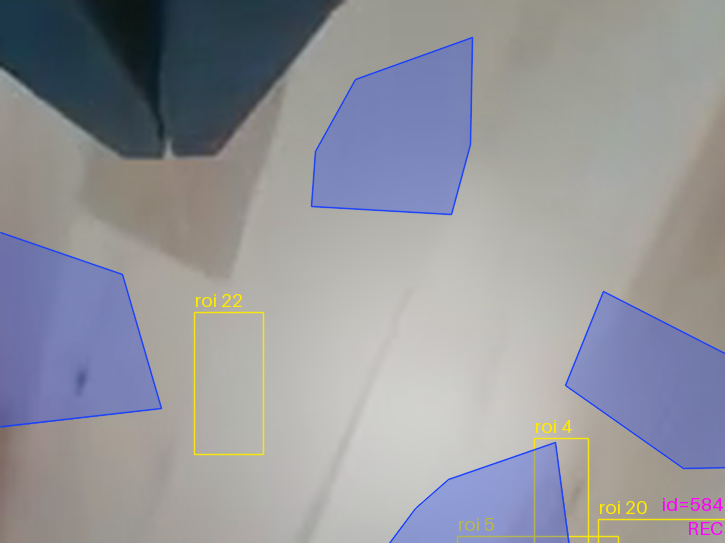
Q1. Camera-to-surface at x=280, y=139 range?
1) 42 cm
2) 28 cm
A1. 2)

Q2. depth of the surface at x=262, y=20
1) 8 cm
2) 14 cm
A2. 1)

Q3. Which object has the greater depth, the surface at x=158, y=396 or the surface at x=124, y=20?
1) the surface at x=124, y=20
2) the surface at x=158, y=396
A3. 2)

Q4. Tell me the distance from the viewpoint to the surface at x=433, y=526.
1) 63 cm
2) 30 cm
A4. 2)

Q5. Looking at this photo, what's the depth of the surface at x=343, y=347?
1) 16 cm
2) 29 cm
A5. 2)

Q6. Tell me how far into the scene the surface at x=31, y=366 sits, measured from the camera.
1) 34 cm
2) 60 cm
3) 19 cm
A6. 1)

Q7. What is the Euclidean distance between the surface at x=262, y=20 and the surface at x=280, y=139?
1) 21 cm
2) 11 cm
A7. 1)

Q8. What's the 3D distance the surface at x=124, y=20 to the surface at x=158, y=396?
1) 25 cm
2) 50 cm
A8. 1)

